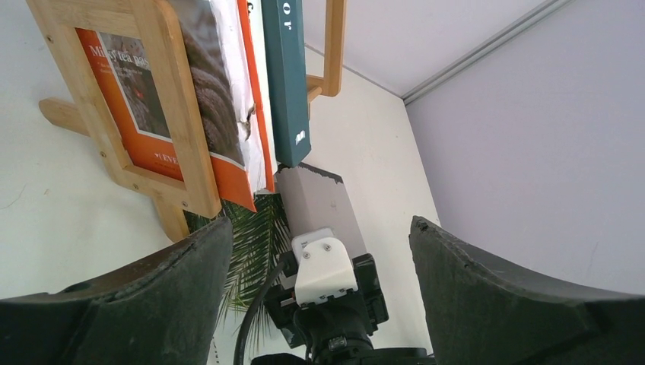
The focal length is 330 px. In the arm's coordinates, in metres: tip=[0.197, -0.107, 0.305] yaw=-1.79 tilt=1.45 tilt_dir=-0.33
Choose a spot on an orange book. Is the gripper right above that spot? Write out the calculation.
Orange book: pixel (115, 52)
Where the gripper would land: (133, 308)
Offset right in the picture ≈ -0.103 m
Offset up in the picture ≈ 0.180 m
Picture right, in the arm's axes = (cos(yaw), sin(yaw)) = (cos(-1.79), sin(-1.79)) = (-0.217, -0.976)
Picture up, in the arm's axes = (-sin(yaw), cos(yaw)) = (0.976, -0.217)
Move = offset right · picture right + offset up · picture up = -0.103 · (-0.217, -0.976) + 0.180 · (0.976, -0.217) = (0.198, 0.061) m
Goal = tip + move = (0.197, -0.107) + (0.198, 0.061) = (0.395, -0.046) m
Distance to move = √(0.198² + 0.061²) = 0.207 m
Lined up (within 0.02 m)? 0.207 ≥ 0.02, so no
